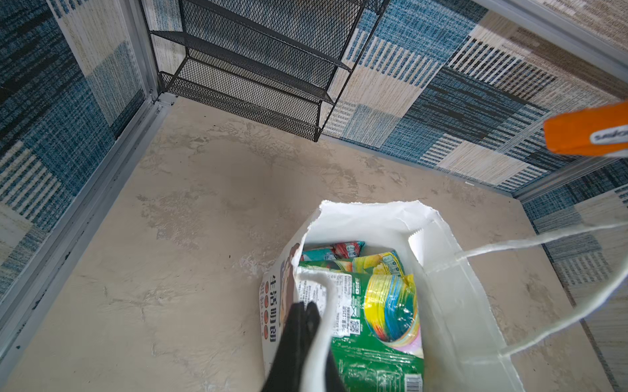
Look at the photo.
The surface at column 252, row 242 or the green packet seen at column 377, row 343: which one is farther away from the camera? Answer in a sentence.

Between the surface at column 252, row 242 and the green packet seen at column 377, row 343, the one lying at greater depth is the surface at column 252, row 242.

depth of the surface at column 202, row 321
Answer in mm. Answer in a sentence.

The surface at column 202, row 321 appears at a camera distance of 341 millimetres.

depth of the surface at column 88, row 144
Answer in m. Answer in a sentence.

Measured from the camera, the surface at column 88, row 144 is 0.399 metres away.

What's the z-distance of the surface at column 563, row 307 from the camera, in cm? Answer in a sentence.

Looking through the camera, the surface at column 563, row 307 is about 62.7 centimetres away.

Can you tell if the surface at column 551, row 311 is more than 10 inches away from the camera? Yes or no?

Yes.

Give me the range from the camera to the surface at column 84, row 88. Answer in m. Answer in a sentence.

In camera coordinates, the surface at column 84, row 88 has a depth of 0.360 metres.

